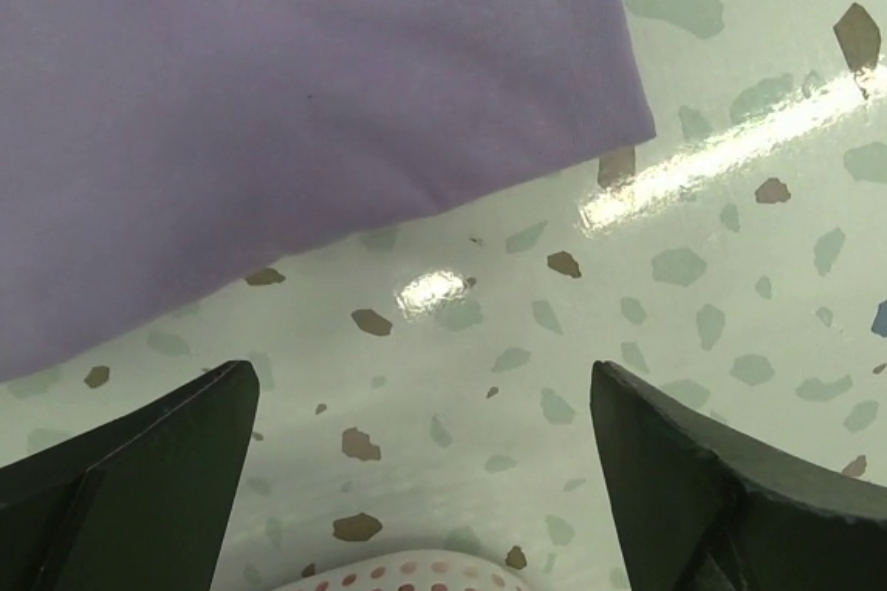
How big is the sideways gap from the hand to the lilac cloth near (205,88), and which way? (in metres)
Just about 0.063 metres to the left.
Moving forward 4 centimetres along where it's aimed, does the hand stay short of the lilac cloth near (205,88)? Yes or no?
Yes
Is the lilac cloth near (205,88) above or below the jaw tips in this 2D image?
The lilac cloth near (205,88) appears above the jaw tips in the 2D image.
